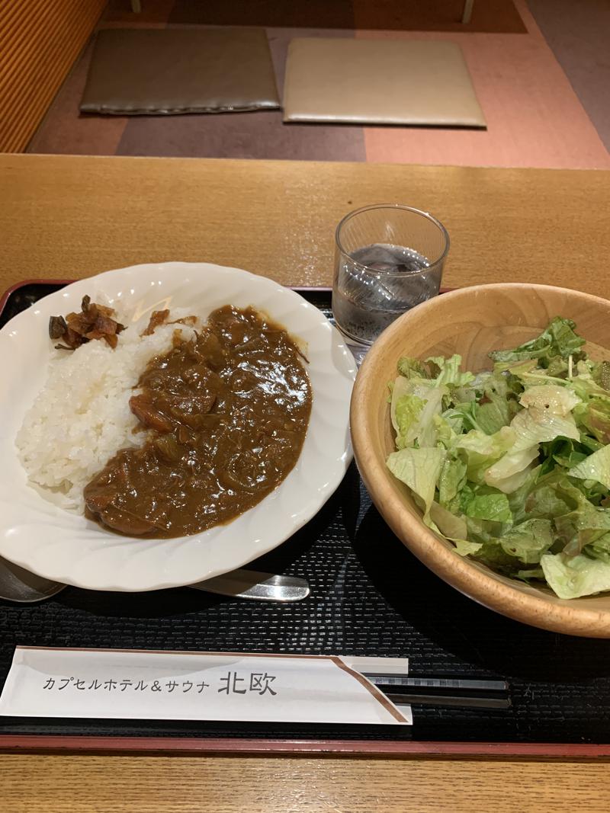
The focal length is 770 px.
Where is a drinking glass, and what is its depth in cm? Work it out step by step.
Position in the image: (383, 268)
Edge pixels: (345, 341), (415, 209)
Apparent size = √((415 - 345)² + (341 - 209)²) = 149 px
Actual size ≈ 9.2 cm
Distance from the camera = focal length × actual size / apparent size = 770 × 9.2 / 149 = 47.5 cm
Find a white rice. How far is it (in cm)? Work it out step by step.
Position in the image: (88, 410)
Edge pixels: (37, 484), (181, 308)
Apparent size = √((181 - 37)² + (484 - 308)²) = 227 px
Actual size ≈ 12.7 cm
Distance from the camera = focal length × actual size / apparent size = 770 × 12.7 / 227 = 43.1 cm
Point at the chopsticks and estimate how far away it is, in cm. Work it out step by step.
Position in the image: (442, 690)
Edge pixels: (364, 676), (509, 699)
Apparent size = √((509 - 364)² + (699 - 676)²) = 147 px
Actual size ≈ 6.7 cm
Distance from the camera = focal length × actual size / apparent size = 770 × 6.7 / 147 = 35.1 cm
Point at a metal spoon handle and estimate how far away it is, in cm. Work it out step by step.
Position in the image: (256, 586)
Edge pixels: (189, 584), (308, 590)
Apparent size = √((308 - 189)² + (590 - 584)²) = 119 px
Actual size ≈ 5.9 cm
Distance from the camera = focal length × actual size / apparent size = 770 × 5.9 / 119 = 38.2 cm
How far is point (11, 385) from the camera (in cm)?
43.2
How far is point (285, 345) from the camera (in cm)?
45.9
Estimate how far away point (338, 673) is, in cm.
34.8
